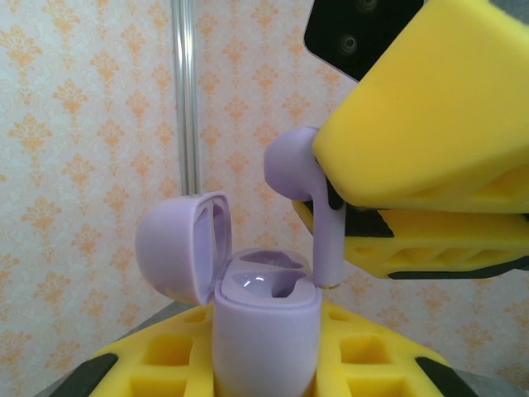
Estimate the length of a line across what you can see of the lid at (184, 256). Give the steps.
Physical span ~ 2.2 cm
Edges: (180, 196), (187, 302)
Span in pixels = sqrt((187 - 180)**2 + (302 - 196)**2) = 106 px
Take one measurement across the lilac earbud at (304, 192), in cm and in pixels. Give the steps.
Physical span ~ 3.1 cm
Edges: (283, 134), (339, 284)
Span in pixels = sqrt((339 - 283)**2 + (284 - 134)**2) = 160 px
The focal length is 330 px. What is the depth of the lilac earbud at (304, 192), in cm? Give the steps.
Depth = focal length * physical span / span in pixels = 330 * 3.1 / 160 = 6.4 cm
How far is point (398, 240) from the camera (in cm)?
7.0
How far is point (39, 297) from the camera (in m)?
0.51
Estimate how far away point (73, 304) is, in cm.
56.2
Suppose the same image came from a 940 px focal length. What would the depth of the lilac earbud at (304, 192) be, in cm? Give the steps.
Depth = focal length * physical span / span in pixels = 940 * 3.1 / 160 = 18.2 cm
